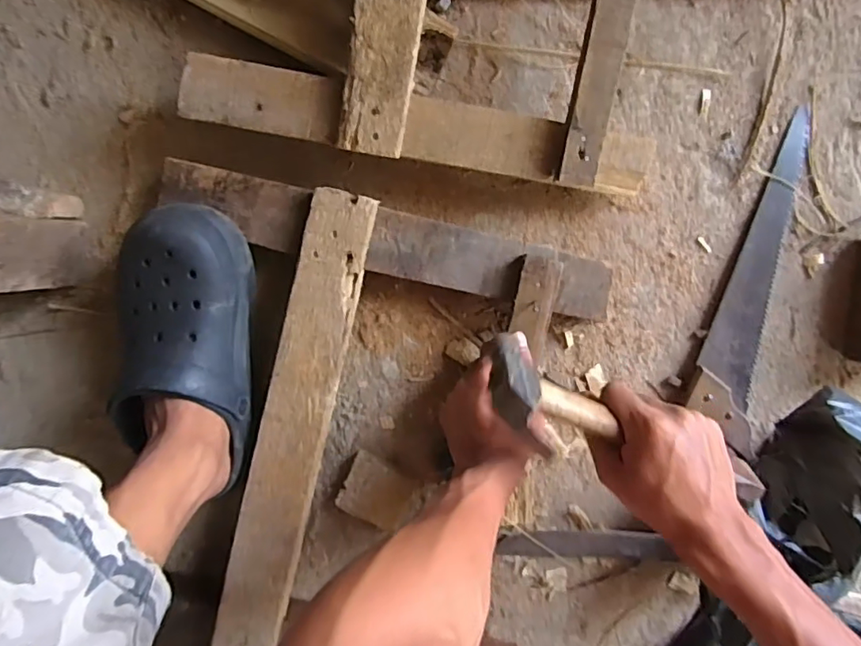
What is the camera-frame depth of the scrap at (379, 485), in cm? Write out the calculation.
Edge pixels: (345, 477), (415, 512)
True size across the view ≈ 7.9 cm
Size in pixels = √((415 - 345)² + (512 - 477)²) = 78 px
Focal length ≈ 540 px
Depth = focal length · true size / size in pixels = 540 · 7.9 / 78 = 54.7 cm
